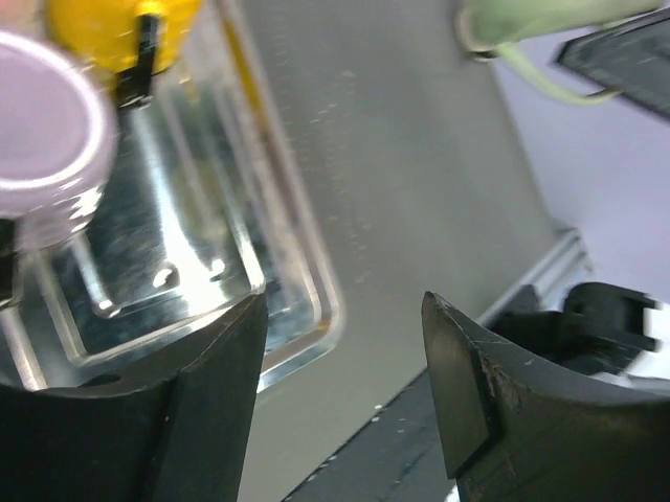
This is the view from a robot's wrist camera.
[request] Taking 0.1 meters as the threshold, is the point at (x=112, y=440) beyond it from the camera? (yes/no)
[reply] No.
[request] Which sits in front relative to the camera, the point at (x=62, y=340) or the point at (x=245, y=394)?
[reply] the point at (x=245, y=394)
[request] depth from camera for the point at (x=507, y=25)
[m]
[reply] Looks like 0.207 meters.
[request] the camera and the point at (x=611, y=382) more than 0.16 meters apart? (yes/no)
[reply] Yes.
[request] Say the depth of the point at (x=428, y=421). [m]
[reply] Maybe 0.403 meters.
[request] Estimate depth: the point at (x=511, y=438). [m]
[reply] It's 0.069 meters away.
[request] How far is it from the point at (x=245, y=394) over to the point at (x=428, y=421), in m?
[reply] Somewhere around 0.332 meters.
